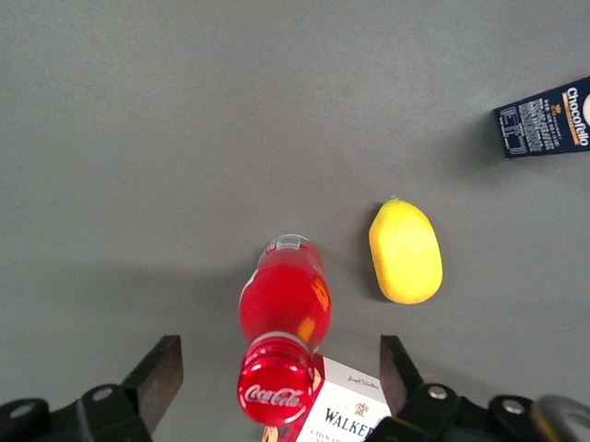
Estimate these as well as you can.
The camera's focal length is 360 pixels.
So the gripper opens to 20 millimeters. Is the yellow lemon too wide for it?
yes

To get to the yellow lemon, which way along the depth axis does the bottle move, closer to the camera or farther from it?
farther

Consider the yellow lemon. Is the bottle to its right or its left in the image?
left

